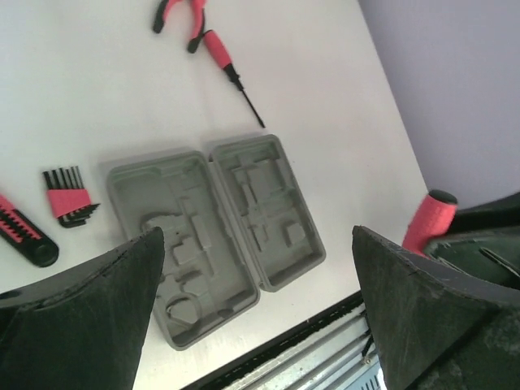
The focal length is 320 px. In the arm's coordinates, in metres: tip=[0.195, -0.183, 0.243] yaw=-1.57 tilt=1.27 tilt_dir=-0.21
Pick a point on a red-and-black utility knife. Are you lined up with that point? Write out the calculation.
Red-and-black utility knife: at (19, 231)
Where the gripper would land if lowered straight down: (134, 274)
Gap right in the picture: about -0.106 m
Gap up in the picture: about 0.032 m
Picture right, in the arm's axes = (cos(yaw), sin(yaw)) = (cos(-1.57), sin(-1.57)) = (0.001, -1.000)
Picture up, in the arm's axes = (-sin(yaw), cos(yaw)) = (1.000, 0.001)
Move = gap right * picture right + gap up * picture up = -0.106 * (0.001, -1.000) + 0.032 * (1.000, 0.001) = (0.032, 0.106) m
Target = tip + move = (0.195, -0.183) + (0.032, 0.106) = (0.227, -0.077) m
Length of the move = sqrt(0.032^2 + 0.106^2) = 0.111 m
Lined up (within 0.02 m)? 0.111 >= 0.02, so no
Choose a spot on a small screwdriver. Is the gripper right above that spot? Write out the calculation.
Small screwdriver: at (214, 44)
Where the gripper would land if lowered straight down: (134, 274)
Gap right in the picture: about 0.069 m
Gap up in the picture: about 0.332 m
Picture right, in the arm's axes = (cos(yaw), sin(yaw)) = (cos(-1.57), sin(-1.57)) = (0.001, -1.000)
Picture up, in the arm's axes = (-sin(yaw), cos(yaw)) = (1.000, 0.001)
Move = gap right * picture right + gap up * picture up = 0.069 * (0.001, -1.000) + 0.332 * (1.000, 0.001) = (0.332, -0.069) m
Target = tip + move = (0.195, -0.183) + (0.332, -0.069) = (0.527, -0.252) m
Length of the move = sqrt(0.332^2 + (-0.069)^2) = 0.339 m
Lined up (within 0.02 m)? 0.339 >= 0.02, so no
